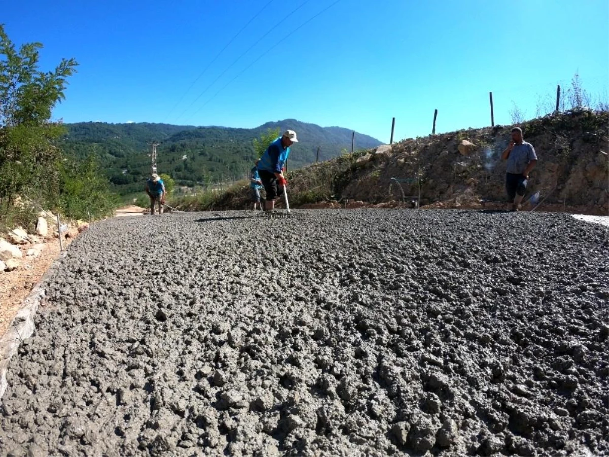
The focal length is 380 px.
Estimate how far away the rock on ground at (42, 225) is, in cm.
662.9
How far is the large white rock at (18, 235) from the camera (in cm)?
568.8
